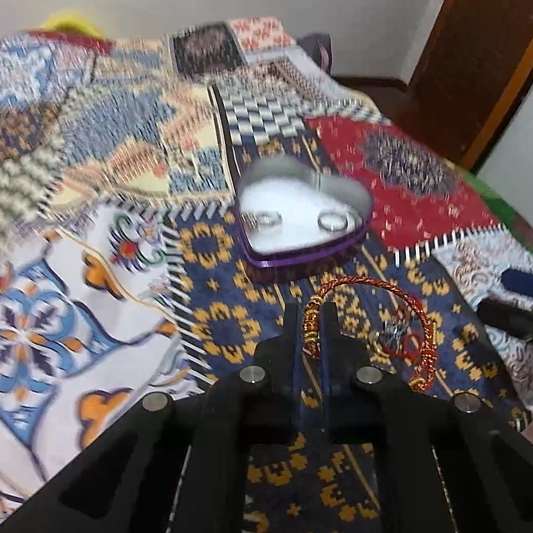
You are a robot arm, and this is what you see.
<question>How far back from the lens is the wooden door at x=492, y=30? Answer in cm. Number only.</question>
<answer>126</answer>
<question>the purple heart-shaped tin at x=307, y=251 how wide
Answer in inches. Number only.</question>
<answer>4</answer>
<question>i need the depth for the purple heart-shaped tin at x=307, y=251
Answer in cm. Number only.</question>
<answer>19</answer>
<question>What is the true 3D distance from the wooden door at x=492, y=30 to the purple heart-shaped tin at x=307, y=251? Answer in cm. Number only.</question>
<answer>183</answer>
